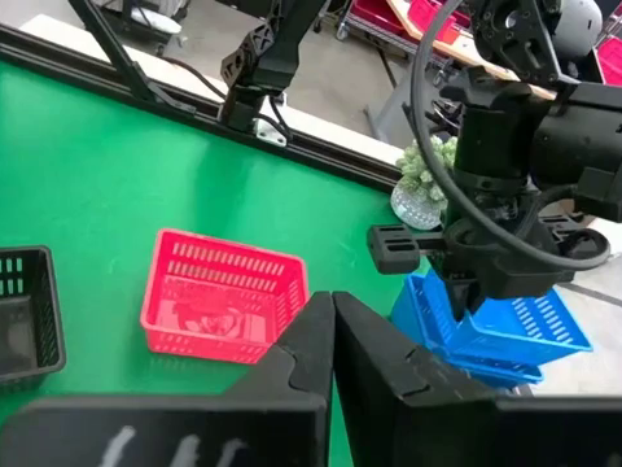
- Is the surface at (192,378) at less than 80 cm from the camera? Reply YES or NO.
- YES
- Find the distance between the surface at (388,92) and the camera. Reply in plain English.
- Roughly 362.7 cm from the viewpoint.
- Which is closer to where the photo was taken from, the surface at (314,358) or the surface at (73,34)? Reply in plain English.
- Looks like the surface at (314,358).
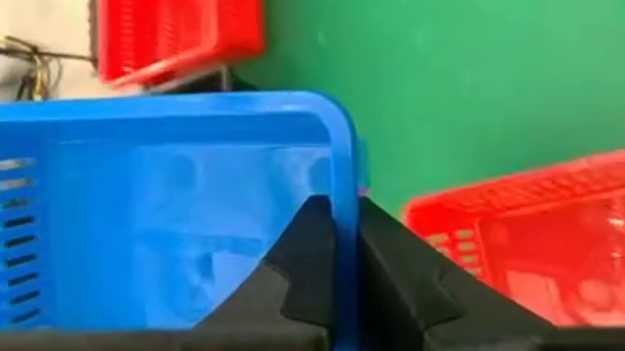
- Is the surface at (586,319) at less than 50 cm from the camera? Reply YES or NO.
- YES
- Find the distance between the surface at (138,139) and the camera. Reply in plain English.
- Roughly 17.3 cm from the viewpoint.
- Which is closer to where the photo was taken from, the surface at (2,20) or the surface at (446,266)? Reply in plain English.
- Looks like the surface at (446,266).
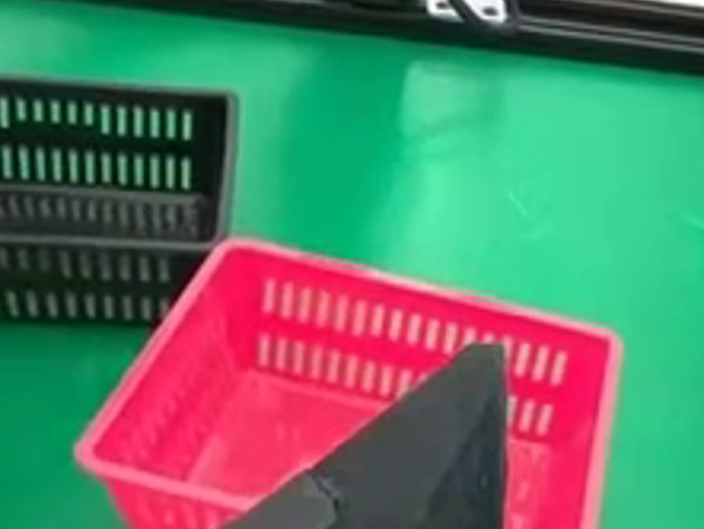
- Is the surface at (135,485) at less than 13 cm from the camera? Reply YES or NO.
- NO
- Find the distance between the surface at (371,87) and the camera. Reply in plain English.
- Roughly 59.4 cm from the viewpoint.
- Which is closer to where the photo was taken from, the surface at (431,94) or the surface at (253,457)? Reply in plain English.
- Looks like the surface at (253,457).
